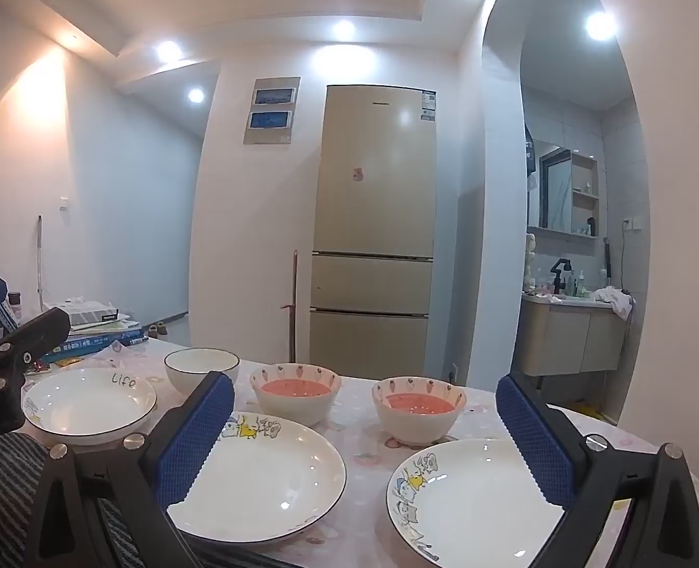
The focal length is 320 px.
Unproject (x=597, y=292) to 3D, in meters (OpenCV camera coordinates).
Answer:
(1.503, 0.053, 1.495)

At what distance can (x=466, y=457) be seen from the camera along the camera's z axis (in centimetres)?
29.1

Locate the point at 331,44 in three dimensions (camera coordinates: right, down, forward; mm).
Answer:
(-146, -1667, 1750)

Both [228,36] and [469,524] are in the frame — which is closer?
[469,524]

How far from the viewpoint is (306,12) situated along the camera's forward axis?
1.43 m

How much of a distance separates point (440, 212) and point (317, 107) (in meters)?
1.03

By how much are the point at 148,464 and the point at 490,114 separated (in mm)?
1734

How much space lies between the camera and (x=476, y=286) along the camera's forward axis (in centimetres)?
144.4

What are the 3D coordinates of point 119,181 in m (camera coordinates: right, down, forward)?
(-2.206, -0.963, 2.317)

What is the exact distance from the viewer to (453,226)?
5.947ft

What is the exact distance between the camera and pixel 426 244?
1.33 metres

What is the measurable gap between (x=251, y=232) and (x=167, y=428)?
6.281ft

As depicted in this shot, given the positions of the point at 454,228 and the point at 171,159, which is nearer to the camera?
the point at 454,228

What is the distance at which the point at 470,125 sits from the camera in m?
1.55

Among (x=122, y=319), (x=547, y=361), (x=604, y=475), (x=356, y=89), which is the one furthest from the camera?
(x=547, y=361)

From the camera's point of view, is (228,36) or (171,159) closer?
(228,36)

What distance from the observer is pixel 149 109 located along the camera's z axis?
2469 mm

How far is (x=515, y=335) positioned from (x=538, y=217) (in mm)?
874

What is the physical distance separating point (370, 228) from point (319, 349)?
0.57 metres

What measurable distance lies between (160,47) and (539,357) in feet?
10.80

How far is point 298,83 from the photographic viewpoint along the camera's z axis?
1.79 meters

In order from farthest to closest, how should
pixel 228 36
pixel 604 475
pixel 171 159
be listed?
pixel 171 159
pixel 228 36
pixel 604 475

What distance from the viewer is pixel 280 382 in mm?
443
